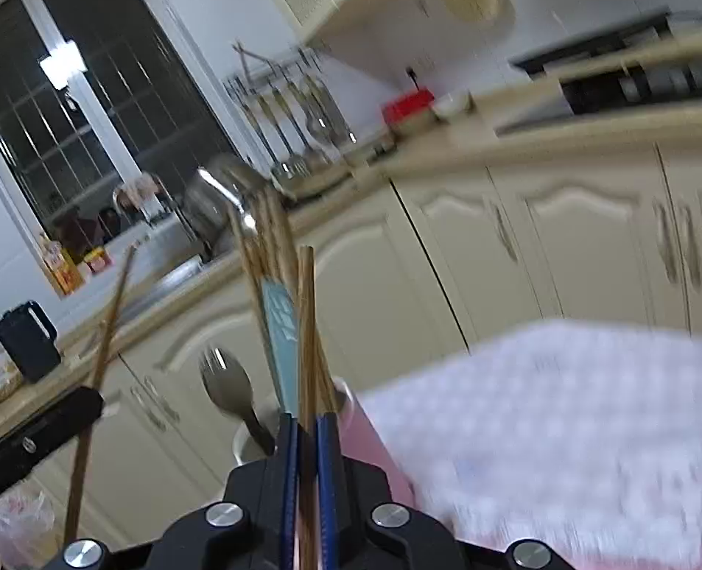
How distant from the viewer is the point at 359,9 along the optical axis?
1493 millimetres

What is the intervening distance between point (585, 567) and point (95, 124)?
6.121 ft

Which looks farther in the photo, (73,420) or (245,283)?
(245,283)

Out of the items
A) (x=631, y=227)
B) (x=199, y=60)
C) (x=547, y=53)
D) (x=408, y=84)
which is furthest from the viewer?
(x=408, y=84)

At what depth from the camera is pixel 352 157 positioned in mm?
1678

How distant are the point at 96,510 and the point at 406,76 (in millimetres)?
1946

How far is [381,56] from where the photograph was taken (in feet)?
5.917

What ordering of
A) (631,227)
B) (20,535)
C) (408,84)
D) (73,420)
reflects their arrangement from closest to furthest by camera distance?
(73,420)
(631,227)
(20,535)
(408,84)

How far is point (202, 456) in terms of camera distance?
3.710 ft

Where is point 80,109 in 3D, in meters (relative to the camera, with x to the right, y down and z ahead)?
(-1.022, -0.703, 1.442)

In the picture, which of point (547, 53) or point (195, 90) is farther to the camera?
point (195, 90)

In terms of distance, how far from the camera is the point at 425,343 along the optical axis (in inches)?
54.20

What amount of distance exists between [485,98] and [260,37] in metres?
0.897

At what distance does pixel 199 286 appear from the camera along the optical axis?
108.3 cm

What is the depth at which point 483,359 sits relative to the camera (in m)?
0.400

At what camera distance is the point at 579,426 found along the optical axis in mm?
273

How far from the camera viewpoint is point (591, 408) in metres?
0.281

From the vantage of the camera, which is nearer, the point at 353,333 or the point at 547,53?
the point at 547,53

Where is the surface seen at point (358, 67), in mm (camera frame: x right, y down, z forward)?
(47, -922, 1776)

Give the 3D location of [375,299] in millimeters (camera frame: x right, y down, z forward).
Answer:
(69, 40, 1284)

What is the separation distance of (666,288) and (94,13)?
6.741ft

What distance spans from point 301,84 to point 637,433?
174.4 cm

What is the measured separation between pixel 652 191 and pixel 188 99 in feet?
5.306
